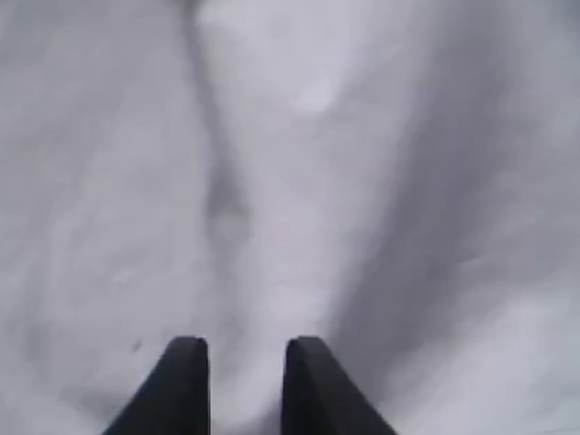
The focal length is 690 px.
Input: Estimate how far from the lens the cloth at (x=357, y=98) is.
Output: 209 mm
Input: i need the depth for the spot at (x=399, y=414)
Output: 218 mm
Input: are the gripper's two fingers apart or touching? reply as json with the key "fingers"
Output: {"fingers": "apart"}
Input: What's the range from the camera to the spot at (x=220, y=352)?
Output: 221 mm
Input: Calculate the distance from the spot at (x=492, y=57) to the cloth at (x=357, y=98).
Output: 40 mm
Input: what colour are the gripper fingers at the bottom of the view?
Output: black or very dark grey
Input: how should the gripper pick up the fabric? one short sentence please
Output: pinch a raised fold between the fingers and lift it gently.
